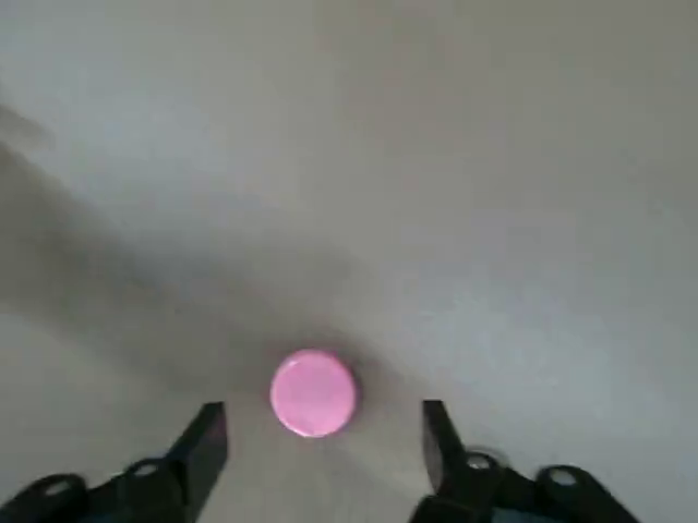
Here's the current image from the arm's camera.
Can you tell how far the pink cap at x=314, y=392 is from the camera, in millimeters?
206 millimeters
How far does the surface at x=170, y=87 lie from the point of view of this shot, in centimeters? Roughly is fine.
23 centimeters
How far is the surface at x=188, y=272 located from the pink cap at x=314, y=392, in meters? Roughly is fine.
0.09 meters
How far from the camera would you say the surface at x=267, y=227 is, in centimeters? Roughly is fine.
23 centimeters
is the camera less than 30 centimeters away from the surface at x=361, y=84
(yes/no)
yes
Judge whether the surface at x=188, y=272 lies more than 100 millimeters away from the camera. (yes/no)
yes
